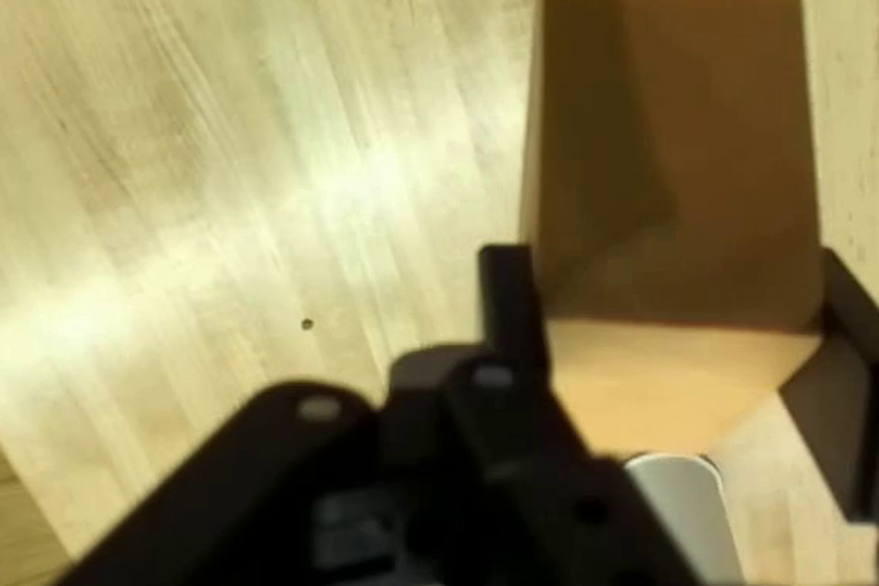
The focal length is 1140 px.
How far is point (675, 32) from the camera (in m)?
0.169
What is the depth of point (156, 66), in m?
0.497
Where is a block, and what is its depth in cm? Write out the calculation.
Position in the image: (669, 191)
Edge pixels: (526, 162), (813, 152)
Size in the image = √((813 − 526)² + (162 − 152)²) = 287 px
Real size ≈ 4.1 cm
Depth = focal length × real size / size in the image = 1140 × 4.1 / 287 = 16.3 cm
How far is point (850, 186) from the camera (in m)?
0.565
